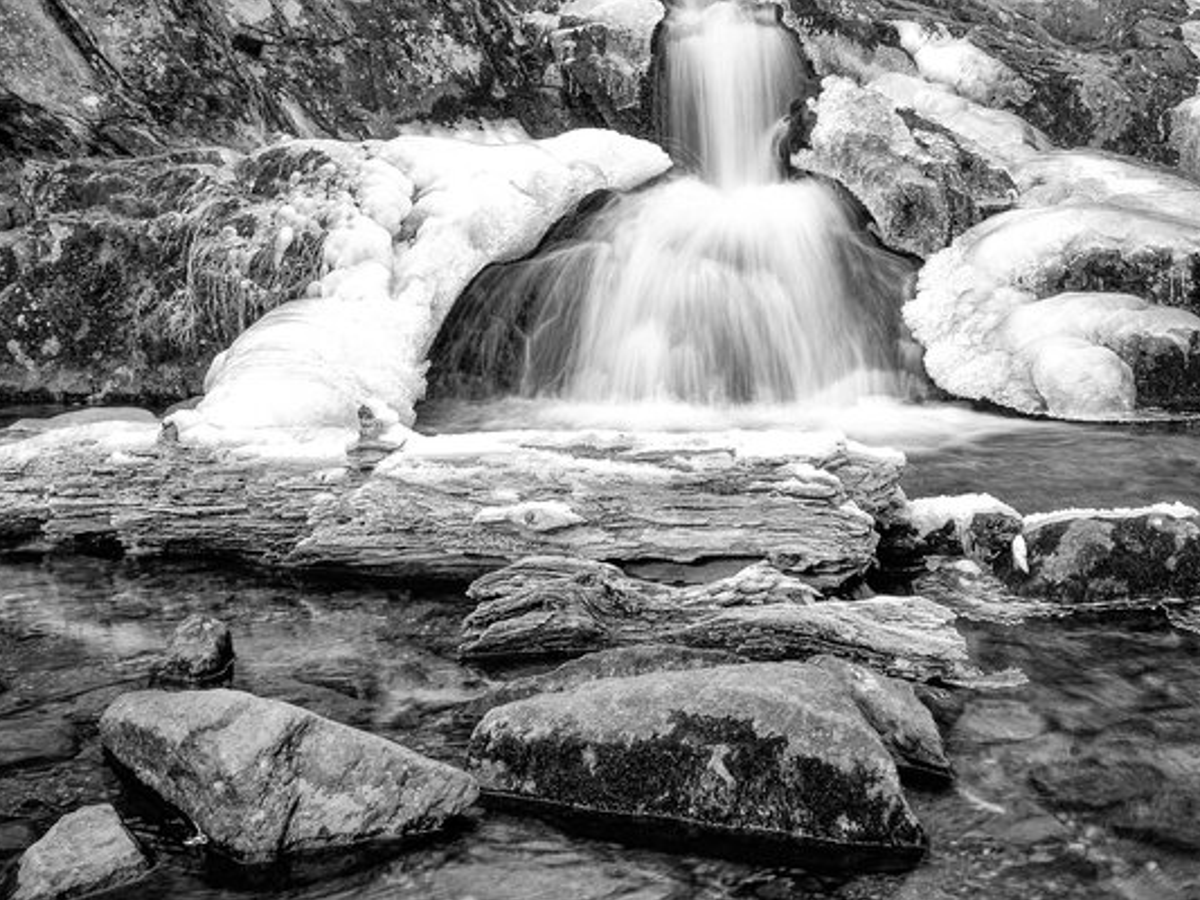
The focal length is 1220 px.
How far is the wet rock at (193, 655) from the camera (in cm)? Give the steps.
Endpoints: (151, 666), (235, 666)
Actual span ≈ 20.8 cm
Apparent span = 235 - 151 = 84 px
Distance = focal length × actual span / apparent span = 1220 × 20.8 / 84 = 302.1 cm
